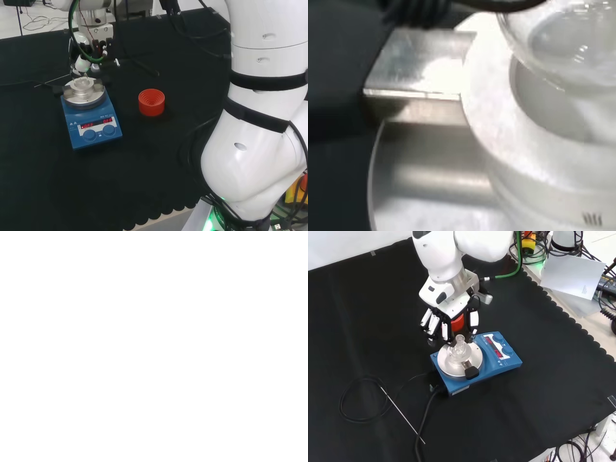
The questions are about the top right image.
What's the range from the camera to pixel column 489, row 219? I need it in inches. 7.4 in
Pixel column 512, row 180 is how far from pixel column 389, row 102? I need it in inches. 1.7 in
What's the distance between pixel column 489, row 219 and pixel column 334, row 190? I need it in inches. 5.6 in
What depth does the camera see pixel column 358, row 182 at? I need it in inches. 12.5 in
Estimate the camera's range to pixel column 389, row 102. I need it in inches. 7.7 in
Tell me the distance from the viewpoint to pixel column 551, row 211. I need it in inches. 6.7 in
